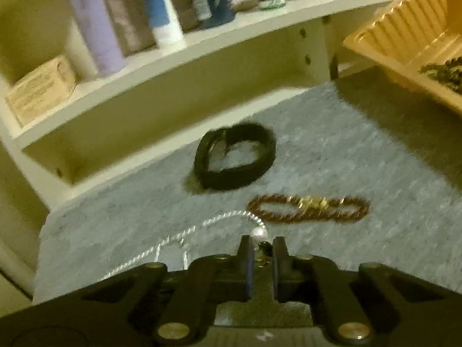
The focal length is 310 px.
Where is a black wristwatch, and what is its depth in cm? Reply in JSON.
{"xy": [236, 177], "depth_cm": 22.9}
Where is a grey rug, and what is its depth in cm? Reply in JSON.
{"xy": [458, 216], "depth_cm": 16.5}
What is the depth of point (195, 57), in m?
0.26
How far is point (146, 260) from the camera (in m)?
0.20
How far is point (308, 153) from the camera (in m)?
0.25
